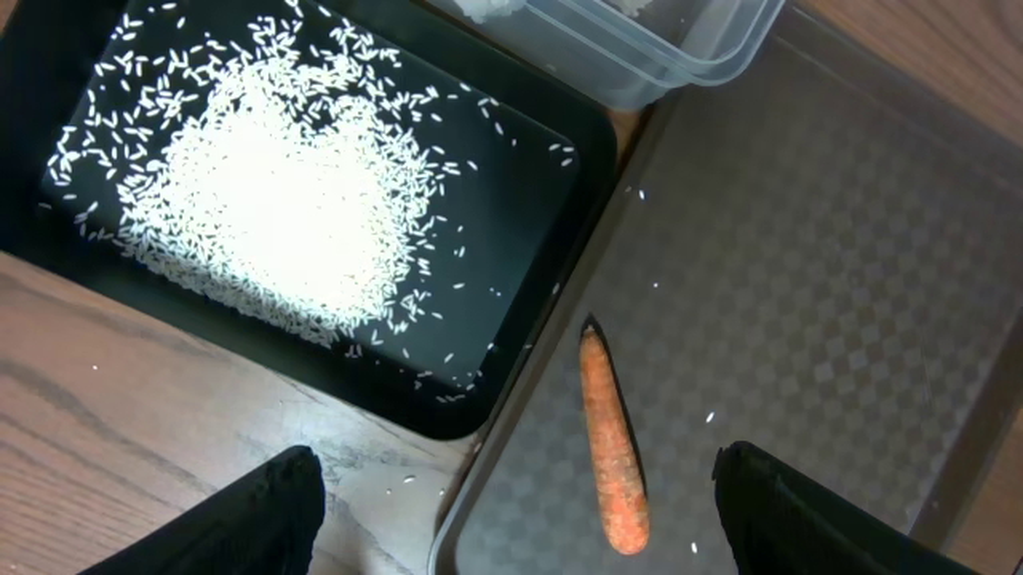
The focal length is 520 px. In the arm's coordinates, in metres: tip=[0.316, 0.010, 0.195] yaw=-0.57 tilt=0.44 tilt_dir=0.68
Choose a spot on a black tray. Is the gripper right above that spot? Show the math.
Black tray: at (55, 39)
Spot straight below the gripper: (461, 332)
Error right in the image ~ -0.194 m
Error up in the image ~ 0.144 m
Image right, in the arm's axes = (cos(yaw), sin(yaw)) = (cos(-0.57), sin(-0.57)) = (0.842, -0.540)
Image up, in the arm's axes = (-sin(yaw), cos(yaw)) = (0.540, 0.842)
Move = error right * image right + error up * image up = -0.194 * (0.842, -0.540) + 0.144 * (0.540, 0.842) = (-0.086, 0.226) m
Goal = tip + move = (0.316, 0.010) + (-0.086, 0.226) = (0.230, 0.236) m
Length of the move = sqrt((-0.086)**2 + 0.226**2) = 0.242 m
Lined up (within 0.02 m)? 0.242 >= 0.02, so no
